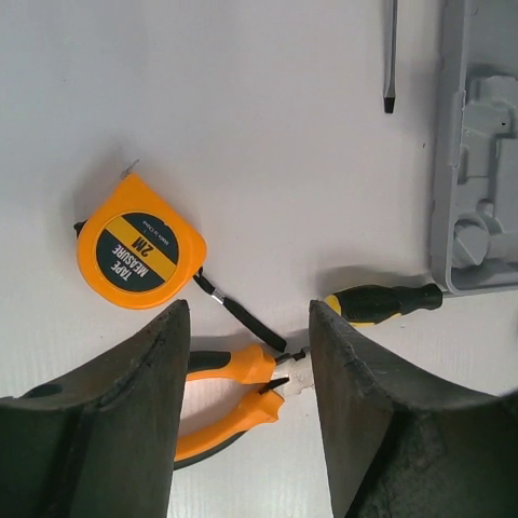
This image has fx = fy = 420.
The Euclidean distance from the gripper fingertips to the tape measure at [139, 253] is 3.4 inches.
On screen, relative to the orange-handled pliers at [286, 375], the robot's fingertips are higher.
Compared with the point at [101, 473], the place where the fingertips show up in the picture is higher.
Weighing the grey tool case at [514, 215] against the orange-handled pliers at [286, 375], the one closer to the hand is the orange-handled pliers.
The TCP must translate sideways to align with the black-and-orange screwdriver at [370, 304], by 2.8 inches right.
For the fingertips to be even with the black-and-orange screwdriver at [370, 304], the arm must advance 2.3 inches.
